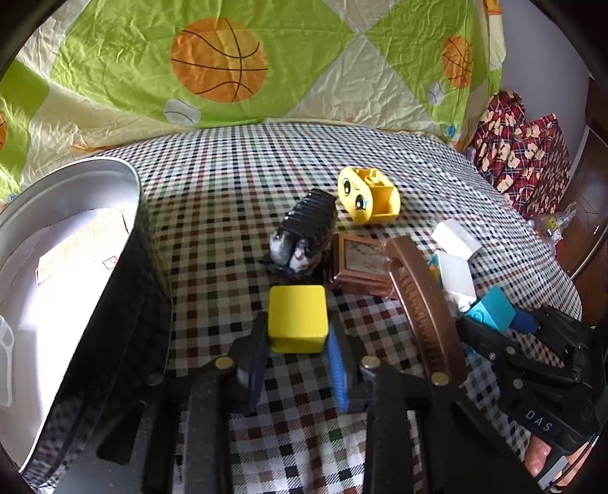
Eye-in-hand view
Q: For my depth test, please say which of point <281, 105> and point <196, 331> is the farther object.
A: point <281, 105>
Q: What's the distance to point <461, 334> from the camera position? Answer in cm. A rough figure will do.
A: ~13 centimetres
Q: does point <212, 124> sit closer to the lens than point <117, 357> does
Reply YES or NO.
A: NO
